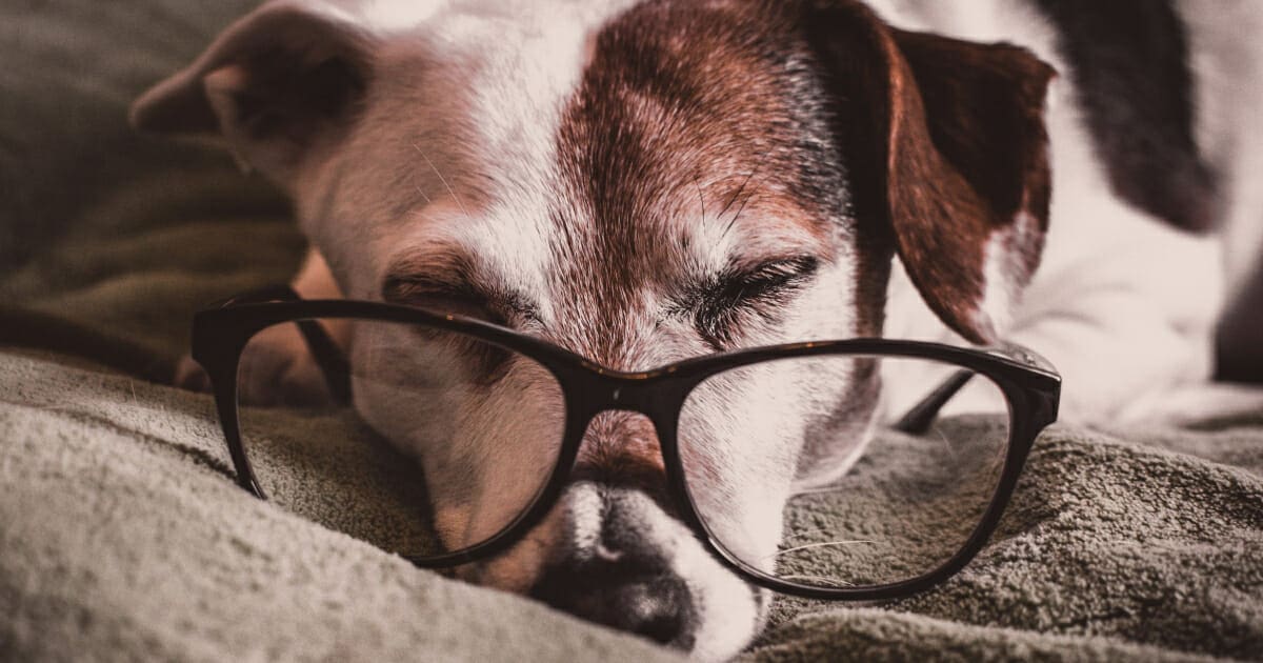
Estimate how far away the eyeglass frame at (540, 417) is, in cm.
38.3
